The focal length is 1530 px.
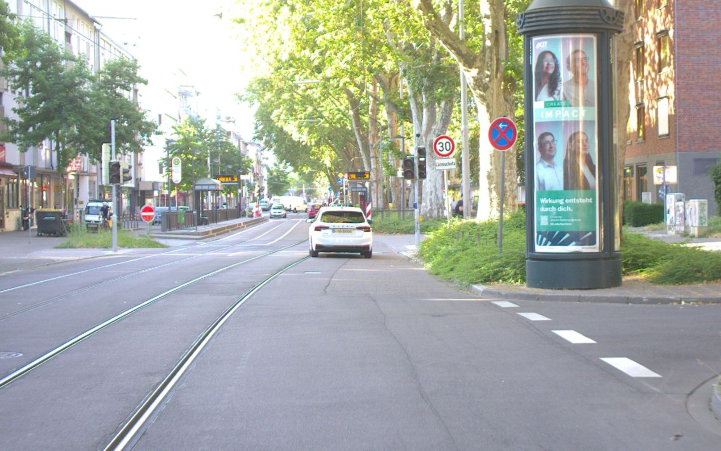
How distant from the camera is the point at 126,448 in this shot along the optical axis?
9.62 metres

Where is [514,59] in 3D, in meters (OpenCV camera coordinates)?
(4.25, -4.55, 42.09)

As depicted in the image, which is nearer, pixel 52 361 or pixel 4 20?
pixel 52 361

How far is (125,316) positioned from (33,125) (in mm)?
55735

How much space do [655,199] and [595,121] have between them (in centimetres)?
4715

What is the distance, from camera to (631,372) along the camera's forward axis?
13.0 metres

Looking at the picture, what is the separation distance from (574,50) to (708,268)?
160 inches

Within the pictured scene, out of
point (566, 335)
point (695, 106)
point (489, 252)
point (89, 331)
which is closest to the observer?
point (566, 335)

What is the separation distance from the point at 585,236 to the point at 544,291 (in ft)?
3.51

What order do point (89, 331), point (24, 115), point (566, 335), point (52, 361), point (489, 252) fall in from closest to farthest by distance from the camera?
point (52, 361) → point (566, 335) → point (89, 331) → point (489, 252) → point (24, 115)

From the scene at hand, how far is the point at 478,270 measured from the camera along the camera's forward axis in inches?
1095

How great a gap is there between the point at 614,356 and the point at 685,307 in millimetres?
6912

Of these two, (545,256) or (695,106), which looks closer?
(545,256)

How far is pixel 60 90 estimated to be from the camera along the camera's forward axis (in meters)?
73.7

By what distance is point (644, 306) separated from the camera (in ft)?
69.6

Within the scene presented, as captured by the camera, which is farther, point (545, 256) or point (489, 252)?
point (489, 252)

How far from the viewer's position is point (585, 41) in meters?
23.8

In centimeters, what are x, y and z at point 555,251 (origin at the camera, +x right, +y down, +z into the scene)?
(308, 40, 2410)

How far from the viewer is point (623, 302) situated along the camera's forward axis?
73.6ft

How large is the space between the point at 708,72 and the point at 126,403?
60723 mm

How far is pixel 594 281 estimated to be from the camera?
23891 mm

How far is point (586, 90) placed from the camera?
23857mm

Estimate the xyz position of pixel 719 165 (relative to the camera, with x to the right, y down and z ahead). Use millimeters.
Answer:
(16295, -2707, 69135)
